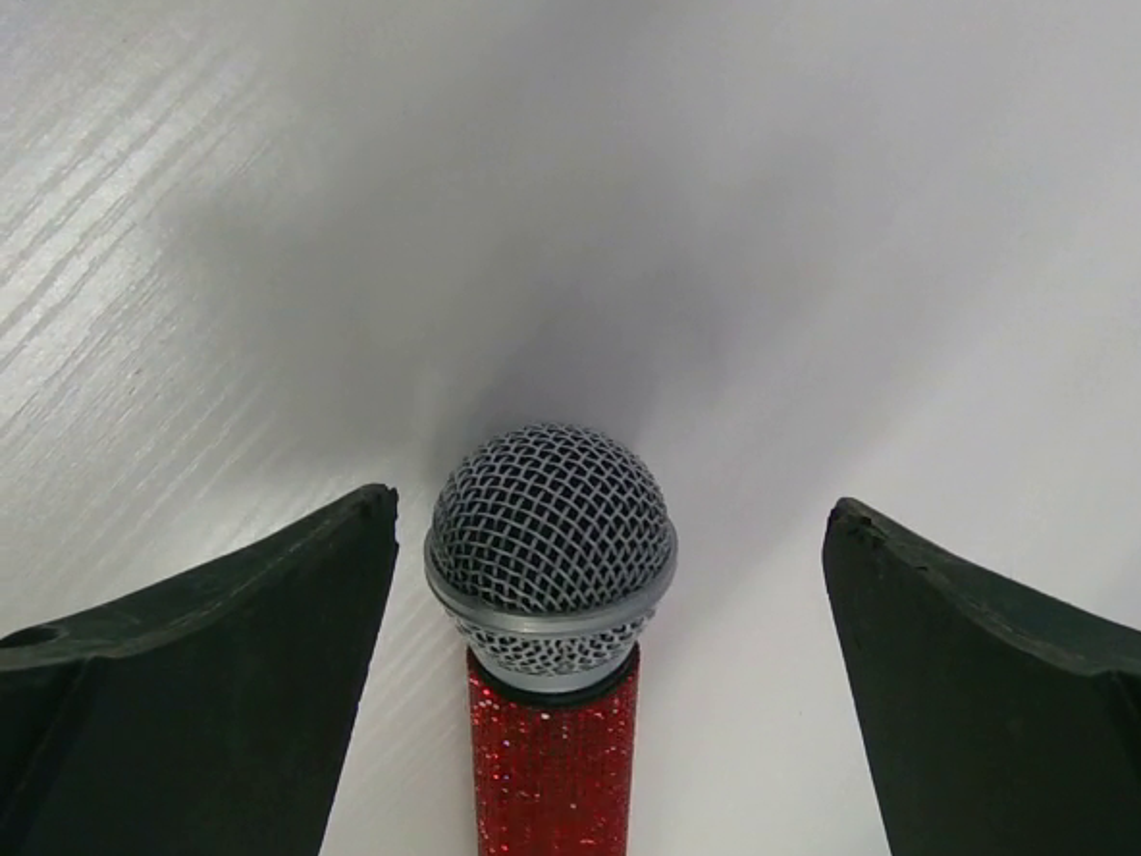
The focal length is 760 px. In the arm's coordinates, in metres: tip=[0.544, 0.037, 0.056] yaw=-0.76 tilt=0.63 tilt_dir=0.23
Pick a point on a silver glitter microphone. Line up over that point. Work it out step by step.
Silver glitter microphone: pixel (550, 546)
Going straight down, the gripper lands at: (605, 506)
Error right in the image ≈ -0.014 m
Error up in the image ≈ -0.001 m
Image right, in the arm's axes = (cos(yaw), sin(yaw)) = (cos(-0.76), sin(-0.76)) = (0.725, -0.689)
Image up, in the arm's axes = (-sin(yaw), cos(yaw)) = (0.689, 0.725)
Move = error right * image right + error up * image up = -0.014 * (0.725, -0.689) + (-0.001) * (0.689, 0.725) = (-0.011, 0.009) m
New position = tip + move = (0.544, 0.037) + (-0.011, 0.009) = (0.533, 0.046) m
Length of the move = sqrt((-0.011)^2 + 0.009^2) = 0.014 m
Lined up before moving (within 0.02 m)? 0.014 < 0.02, so yes
